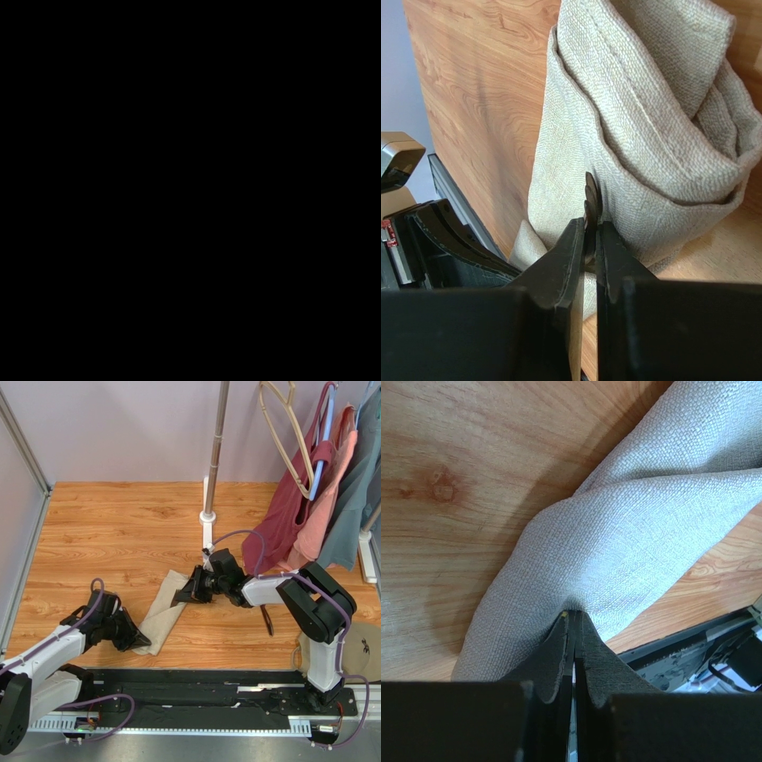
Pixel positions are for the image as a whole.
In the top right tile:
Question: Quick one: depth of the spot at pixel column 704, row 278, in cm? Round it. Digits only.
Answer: 14

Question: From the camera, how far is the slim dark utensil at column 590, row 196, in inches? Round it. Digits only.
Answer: 5

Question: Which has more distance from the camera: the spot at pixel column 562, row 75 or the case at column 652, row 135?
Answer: spot at pixel column 562, row 75

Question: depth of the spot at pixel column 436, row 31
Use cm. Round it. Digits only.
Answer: 37

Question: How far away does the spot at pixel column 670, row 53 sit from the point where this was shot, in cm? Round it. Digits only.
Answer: 11

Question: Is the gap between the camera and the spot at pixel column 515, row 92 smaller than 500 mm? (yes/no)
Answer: yes

